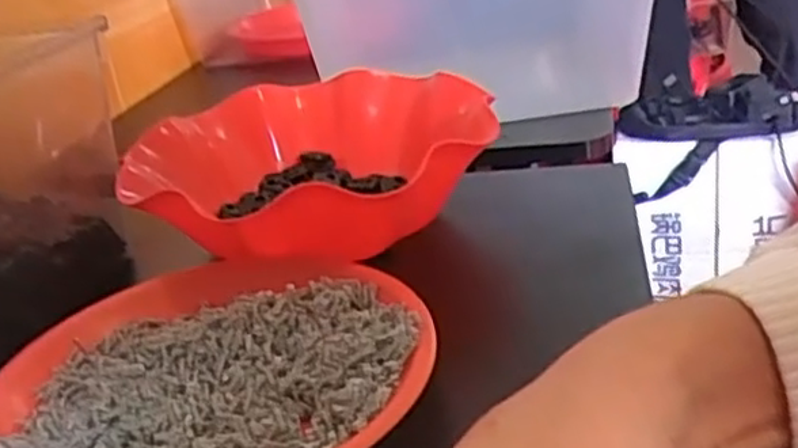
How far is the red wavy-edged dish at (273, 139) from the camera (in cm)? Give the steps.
Opposite edges: (123, 156), (471, 161)
Real span ~ 21.8 cm
Apparent span = sqrt((471 - 123)**2 + (161 - 156)**2) = 348 px
Focal length ~ 850 px
Distance from the camera = focal length * real span / apparent span = 850 * 21.8 / 348 = 53.2 cm
